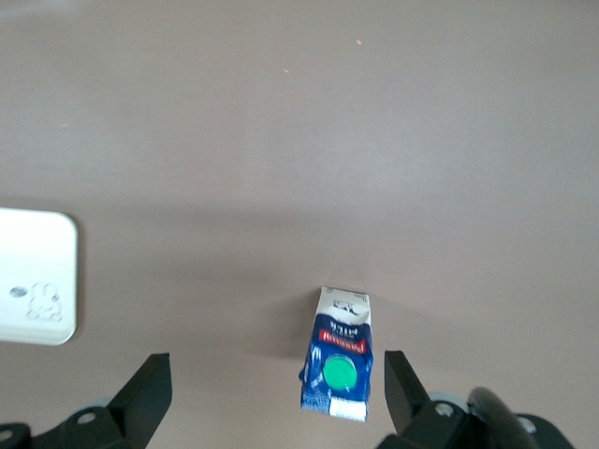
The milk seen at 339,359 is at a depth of 382 mm.
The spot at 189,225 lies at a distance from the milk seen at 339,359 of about 323 mm.
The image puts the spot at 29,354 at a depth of 612 mm.
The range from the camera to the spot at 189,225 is 574 mm.
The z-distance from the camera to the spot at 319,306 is 502 mm.
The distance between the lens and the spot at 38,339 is 601 mm.
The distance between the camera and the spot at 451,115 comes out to 535 mm.
